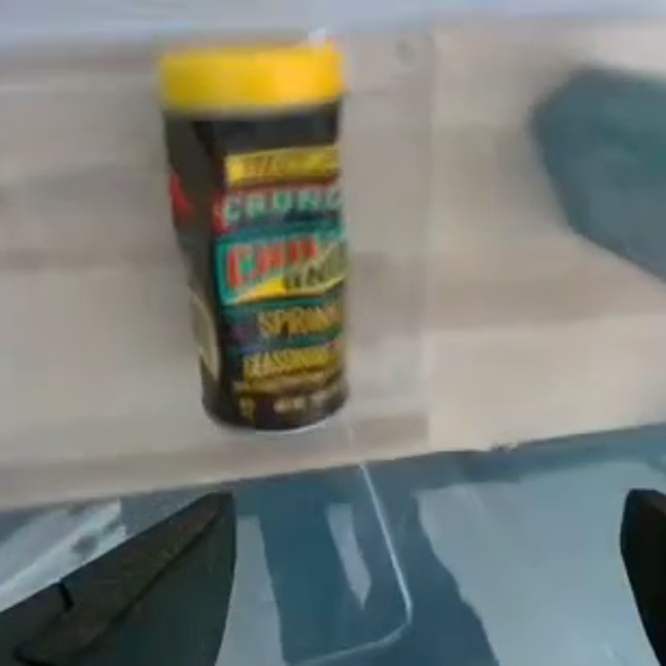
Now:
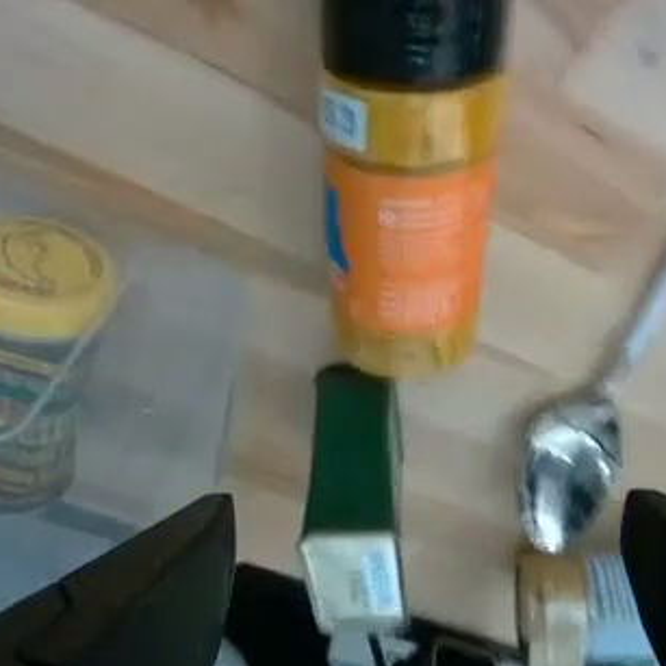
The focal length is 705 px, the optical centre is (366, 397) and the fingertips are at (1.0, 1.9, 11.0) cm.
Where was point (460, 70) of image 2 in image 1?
out of view
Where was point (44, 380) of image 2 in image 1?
[317, 185]
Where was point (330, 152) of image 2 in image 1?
out of view
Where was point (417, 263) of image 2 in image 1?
out of view
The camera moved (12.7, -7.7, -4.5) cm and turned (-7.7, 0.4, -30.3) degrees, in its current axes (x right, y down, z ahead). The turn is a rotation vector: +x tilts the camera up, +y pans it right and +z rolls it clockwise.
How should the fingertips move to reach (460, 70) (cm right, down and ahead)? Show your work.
In image 1: out of view, so can't triangulate
Depth ≈ 15.4 cm
Right of the camera = (x - centre x) * depth / focal length = (460 - 366) * 15.4 / 705 = 2.1 cm
Down from the camera = (y - centre y) * depth / focal length = (70 - 397) * 15.4 / 705 = -7.1 cm
From the fingertips = (right, down, depth) - fingertips = (2.1, -7.1, 15.4) - (1.0, 1.9, 11.0) = (1.1, -9.0, 4.4) cm
Between the fingers? no
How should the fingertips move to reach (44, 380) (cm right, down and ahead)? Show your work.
In image 1: (317, 185)
Lens distortion: small
Without the rotation = (317, 185) rotated by (7.7, -0.4, 30.3) degrees = (455, 84)
Shift in x = 455 - 44 = 411 px
Pixels from centre = 455 - 366 = 89 px
Depth = (focal length * move right - pixels from centre * move ahead) / shift = (705 * 12.7 - 89 * (-4.5)) / 411 = (8953.5 - (-400.5)) / 411 = 9354 / 411 = 22.8 cm
Right of the camera = (x - centre x) * depth / focal length = (44 - 366) * 22.8 / 705 = -10.4 cm
Down from the camera = (y - centre y) * depth / focal length = (380 - 397) * 22.8 / 705 = -0.5 cm
From the fingertips = (right, down, depth) - fingertips = (-10.4, -0.5, 22.8) - (1.0, 1.9, 11.0) = (-11.4, -2.4, 11.8) cm
Between the fingers? no
